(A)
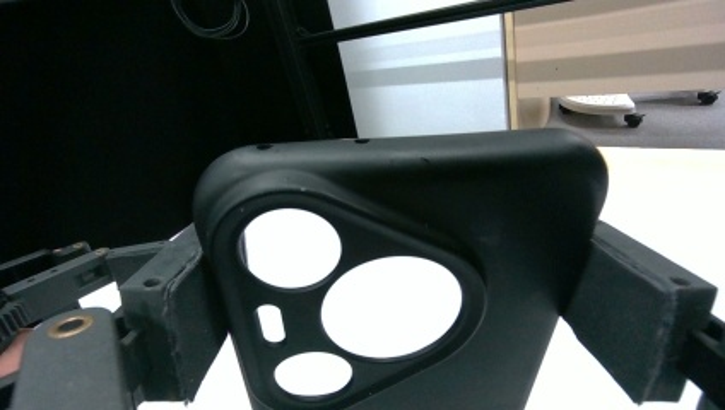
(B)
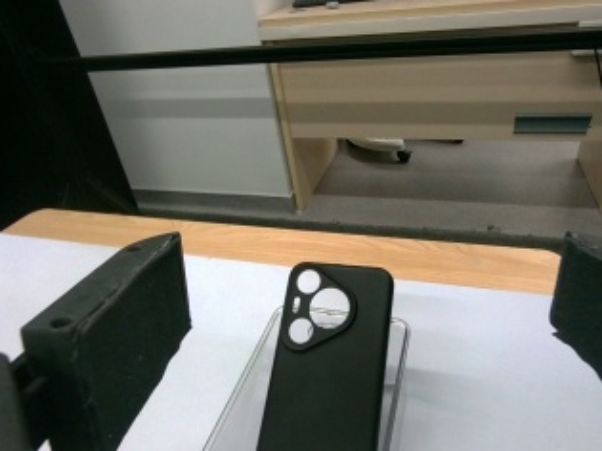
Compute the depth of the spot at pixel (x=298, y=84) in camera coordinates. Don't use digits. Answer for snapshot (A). one hundred fifty-two centimetres
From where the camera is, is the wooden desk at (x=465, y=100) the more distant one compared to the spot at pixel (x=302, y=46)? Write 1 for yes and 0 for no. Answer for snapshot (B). 1
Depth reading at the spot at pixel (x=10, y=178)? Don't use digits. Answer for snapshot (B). one hundred fifty-seven centimetres
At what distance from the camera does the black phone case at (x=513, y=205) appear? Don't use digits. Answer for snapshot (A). seven centimetres
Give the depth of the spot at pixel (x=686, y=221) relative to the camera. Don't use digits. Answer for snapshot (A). twenty-eight centimetres
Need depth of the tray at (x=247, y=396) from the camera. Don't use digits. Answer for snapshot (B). twenty-seven centimetres
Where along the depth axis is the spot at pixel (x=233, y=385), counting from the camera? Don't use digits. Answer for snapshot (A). twenty-six centimetres
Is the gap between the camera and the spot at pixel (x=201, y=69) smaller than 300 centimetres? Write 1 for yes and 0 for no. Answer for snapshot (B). 1
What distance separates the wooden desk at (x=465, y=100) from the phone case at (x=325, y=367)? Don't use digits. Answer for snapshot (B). one hundred twenty-three centimetres
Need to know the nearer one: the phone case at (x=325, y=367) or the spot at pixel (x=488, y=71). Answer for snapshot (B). the phone case at (x=325, y=367)
